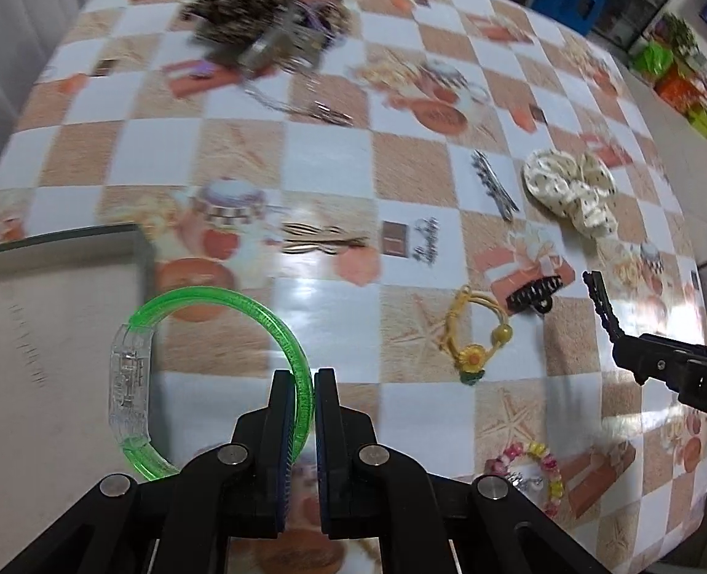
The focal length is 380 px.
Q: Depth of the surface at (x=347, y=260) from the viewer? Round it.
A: It's roughly 25 cm from the lens.
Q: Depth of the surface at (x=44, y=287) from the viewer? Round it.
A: It's roughly 19 cm from the lens.
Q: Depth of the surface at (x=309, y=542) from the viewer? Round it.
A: It's roughly 19 cm from the lens.
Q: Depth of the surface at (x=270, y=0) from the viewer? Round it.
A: It's roughly 27 cm from the lens.
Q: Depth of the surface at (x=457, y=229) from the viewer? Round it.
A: It's roughly 27 cm from the lens.
